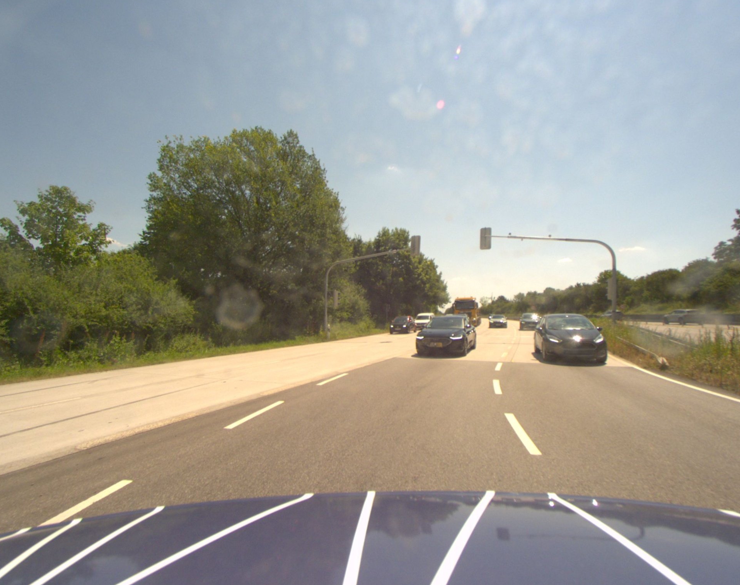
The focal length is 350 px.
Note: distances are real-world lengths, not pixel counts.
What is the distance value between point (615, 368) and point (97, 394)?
13.5 metres

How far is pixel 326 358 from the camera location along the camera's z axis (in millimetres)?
13733

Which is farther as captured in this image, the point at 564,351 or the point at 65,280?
the point at 65,280

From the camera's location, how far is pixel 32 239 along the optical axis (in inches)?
603

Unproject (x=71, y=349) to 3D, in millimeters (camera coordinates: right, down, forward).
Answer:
(-11243, 2185, 13175)

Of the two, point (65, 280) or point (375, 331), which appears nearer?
point (65, 280)

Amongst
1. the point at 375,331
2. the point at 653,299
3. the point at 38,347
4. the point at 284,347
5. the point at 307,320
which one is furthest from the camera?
the point at 653,299

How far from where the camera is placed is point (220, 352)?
15964mm

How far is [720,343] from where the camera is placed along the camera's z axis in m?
8.49

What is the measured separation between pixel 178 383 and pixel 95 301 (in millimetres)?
8218

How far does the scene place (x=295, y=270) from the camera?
24.7 meters

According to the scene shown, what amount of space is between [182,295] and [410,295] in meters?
29.1

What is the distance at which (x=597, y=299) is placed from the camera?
255 ft

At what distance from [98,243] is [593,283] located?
276 ft

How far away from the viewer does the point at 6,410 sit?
22.0 ft

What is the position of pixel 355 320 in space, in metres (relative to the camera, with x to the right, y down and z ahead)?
(-1.38, 2.85, 34.58)

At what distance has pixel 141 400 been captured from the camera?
23.6 ft

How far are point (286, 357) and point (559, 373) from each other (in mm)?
9890

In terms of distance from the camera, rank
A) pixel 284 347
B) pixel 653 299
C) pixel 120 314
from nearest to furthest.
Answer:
pixel 120 314
pixel 284 347
pixel 653 299

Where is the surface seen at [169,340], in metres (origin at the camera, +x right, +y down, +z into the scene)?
(-9.65, 2.32, 16.85)

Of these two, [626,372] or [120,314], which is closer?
[626,372]

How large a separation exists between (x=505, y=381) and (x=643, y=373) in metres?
3.91

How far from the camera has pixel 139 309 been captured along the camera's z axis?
15072 mm
